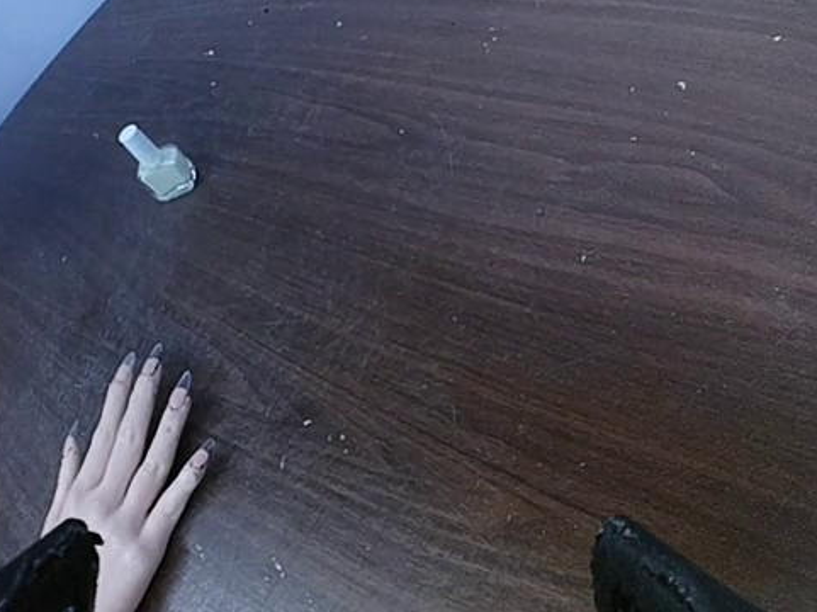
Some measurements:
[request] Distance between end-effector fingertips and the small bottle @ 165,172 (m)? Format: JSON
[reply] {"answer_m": 0.36}
